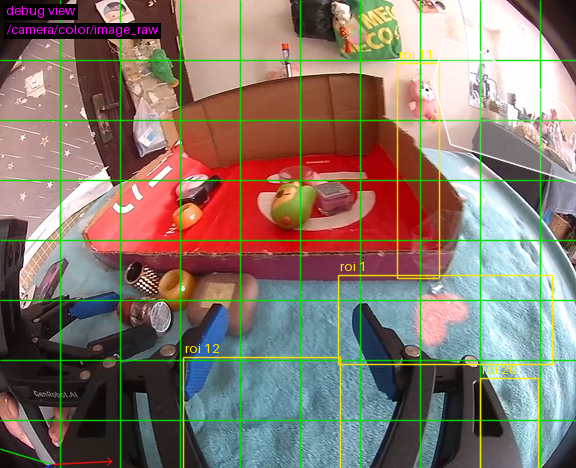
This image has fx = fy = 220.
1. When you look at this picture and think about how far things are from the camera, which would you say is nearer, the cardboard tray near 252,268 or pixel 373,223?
the cardboard tray near 252,268
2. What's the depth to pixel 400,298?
142mm
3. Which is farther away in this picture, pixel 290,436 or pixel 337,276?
pixel 337,276
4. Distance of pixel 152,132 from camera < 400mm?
no
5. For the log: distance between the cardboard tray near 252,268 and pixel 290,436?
114mm
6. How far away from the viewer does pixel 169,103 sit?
932mm
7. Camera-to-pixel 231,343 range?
137mm
